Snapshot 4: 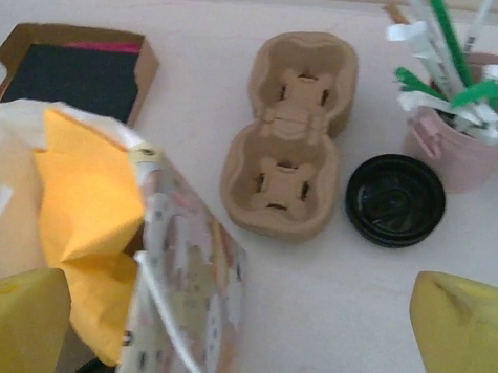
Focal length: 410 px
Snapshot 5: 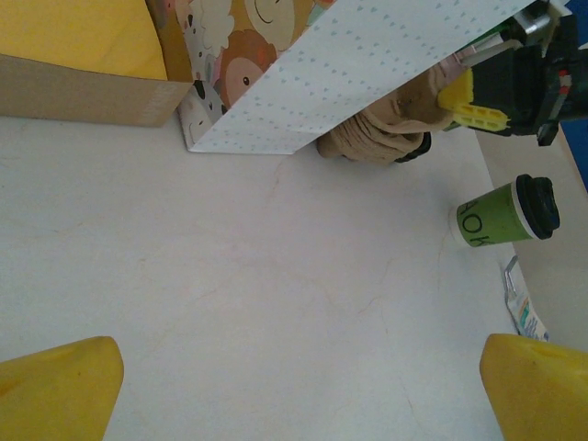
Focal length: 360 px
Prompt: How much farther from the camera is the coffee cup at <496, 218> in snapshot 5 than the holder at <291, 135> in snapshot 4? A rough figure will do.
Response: 78 millimetres.

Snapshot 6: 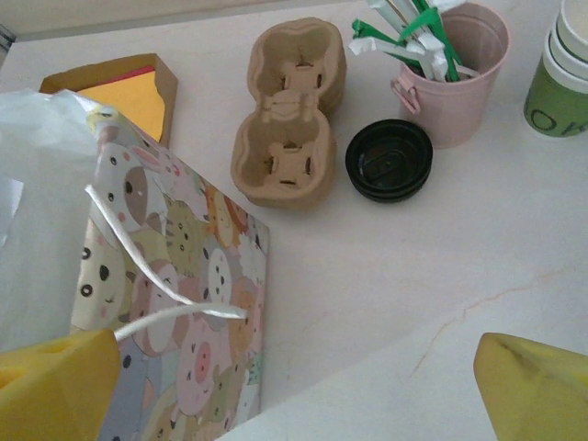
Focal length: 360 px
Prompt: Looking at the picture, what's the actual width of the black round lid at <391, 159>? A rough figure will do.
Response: About 90 millimetres.

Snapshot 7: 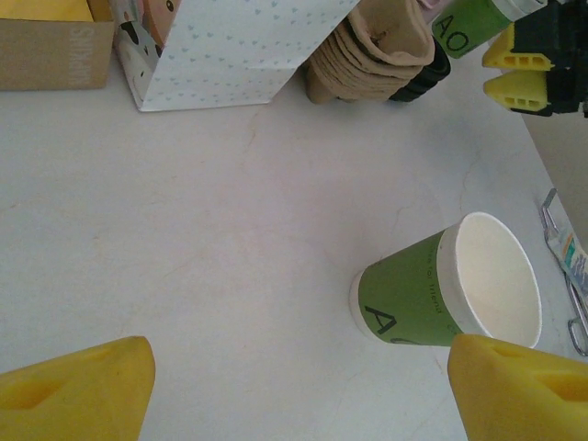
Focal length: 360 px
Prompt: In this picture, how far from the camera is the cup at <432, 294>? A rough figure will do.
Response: About 214 millimetres.

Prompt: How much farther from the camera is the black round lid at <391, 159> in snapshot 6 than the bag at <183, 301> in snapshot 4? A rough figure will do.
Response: 181 millimetres.

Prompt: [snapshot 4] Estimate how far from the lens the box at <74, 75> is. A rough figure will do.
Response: About 566 millimetres.

